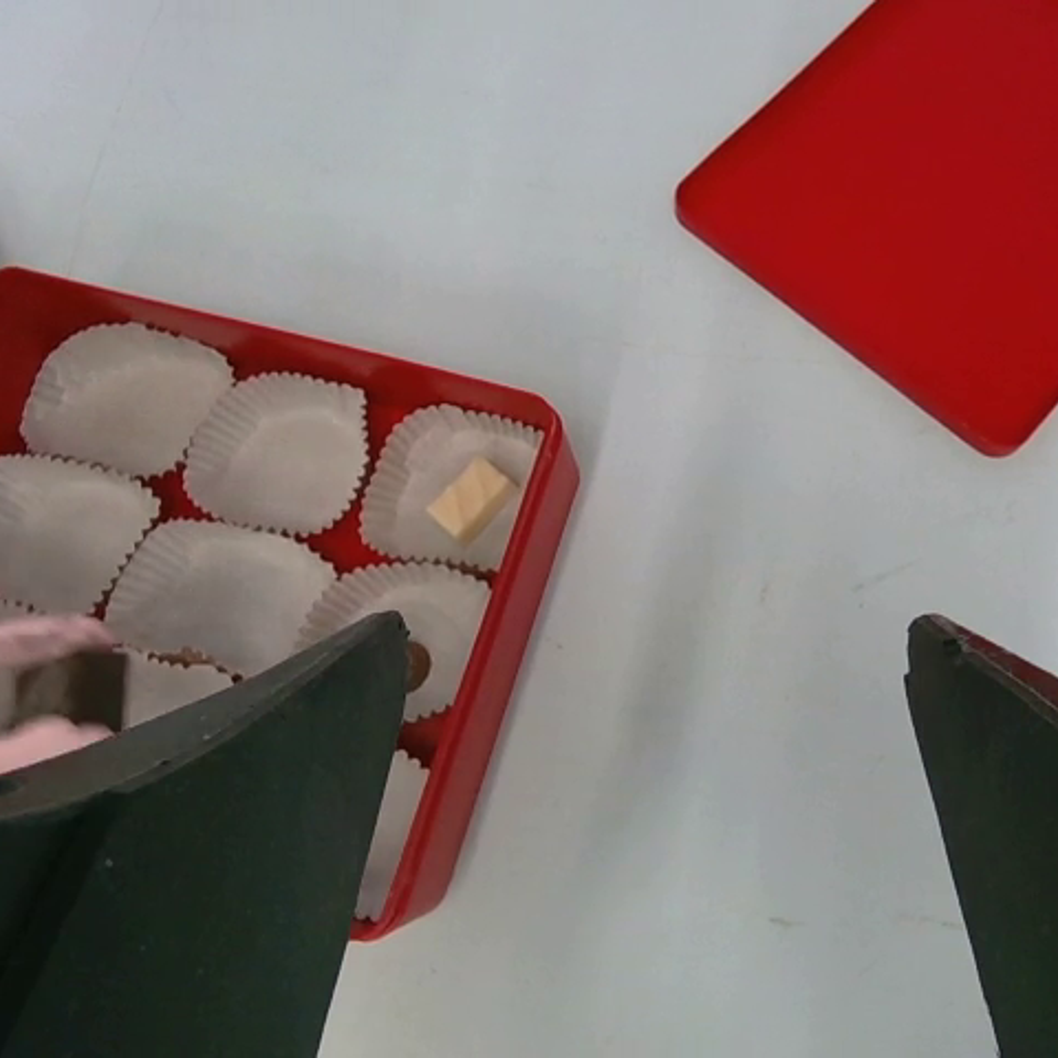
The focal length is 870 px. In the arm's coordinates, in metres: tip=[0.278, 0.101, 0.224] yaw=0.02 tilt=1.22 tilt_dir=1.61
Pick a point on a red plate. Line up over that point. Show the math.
Red plate: pixel (970, 188)
Where the gripper would land: (685, 747)
Offset right in the picture ≈ 0.140 m
Offset up in the picture ≈ 0.257 m
Picture right, in the arm's axes = (cos(yaw), sin(yaw)) = (cos(0.02), sin(0.02)) = (1.000, 0.020)
Picture up, in the arm's axes = (-sin(yaw), cos(yaw)) = (-0.020, 1.000)
Move = offset right × picture right + offset up × picture up = 0.140 × (1.000, 0.020) + 0.257 × (-0.020, 1.000) = (0.135, 0.260) m
Goal = tip + move = (0.278, 0.101) + (0.135, 0.260) = (0.413, 0.361) m
Length of the move = √(0.135² + 0.260²) = 0.293 m
Lined up already (within 0.02 m)? 0.293 ≥ 0.02, so no
